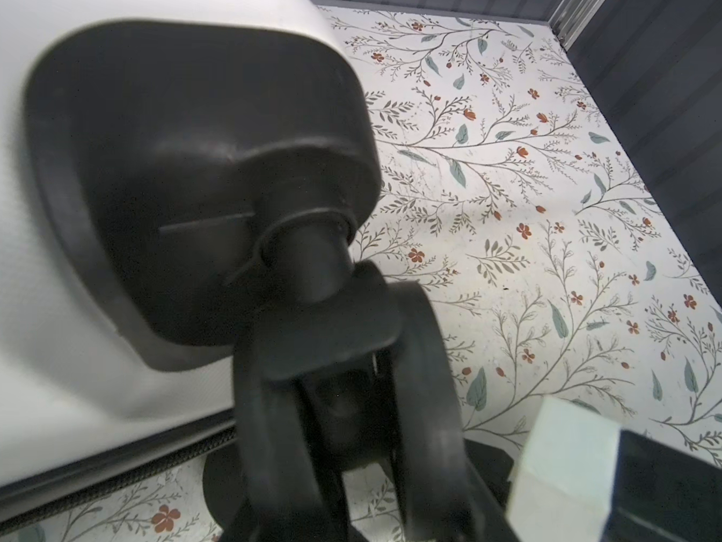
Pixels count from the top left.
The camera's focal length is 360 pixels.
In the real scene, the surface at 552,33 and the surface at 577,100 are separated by 13.3 centimetres, point to point.
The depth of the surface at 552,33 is 54.4 centimetres.
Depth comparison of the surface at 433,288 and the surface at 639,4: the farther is the surface at 639,4.
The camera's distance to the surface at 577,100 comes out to 48.9 centimetres.
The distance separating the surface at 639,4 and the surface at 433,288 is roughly 51.2 centimetres.
